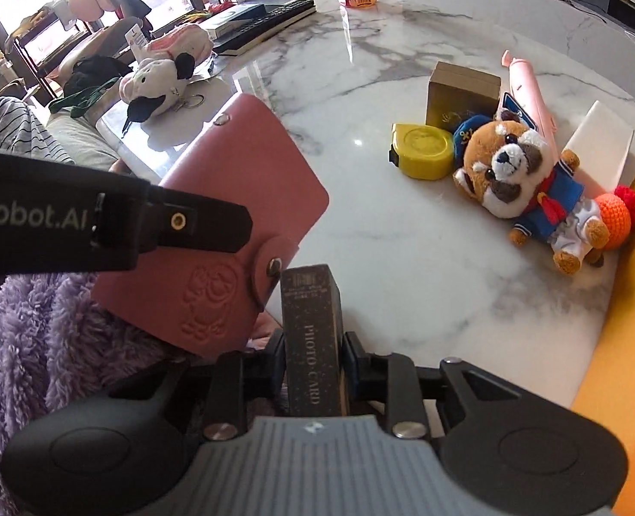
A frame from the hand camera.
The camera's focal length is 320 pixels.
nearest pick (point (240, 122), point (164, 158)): Point (240, 122).
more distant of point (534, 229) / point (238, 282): Point (534, 229).
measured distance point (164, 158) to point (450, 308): 309 millimetres.
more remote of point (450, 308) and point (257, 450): Point (450, 308).
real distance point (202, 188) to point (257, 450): 89 millimetres.
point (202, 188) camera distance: 109 millimetres.
